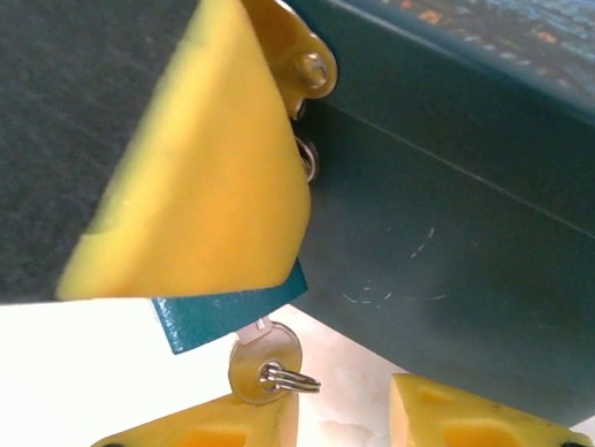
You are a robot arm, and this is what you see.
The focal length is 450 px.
Question: Hey, is the brass hasp within 9 centimeters of your fingertips right now?
(A) Yes (B) No
Answer: A

Question: What lateral correction lines the TCP up with the padlock, in centimetres? Round it.
Answer: left 2 centimeters

Question: L/R offset to the box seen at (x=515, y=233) from the tips?
(A) left 3 centimeters (B) right 3 centimeters
Answer: B

Question: Tell me whether the key is left or right of the end effector.
(A) left (B) right
Answer: A

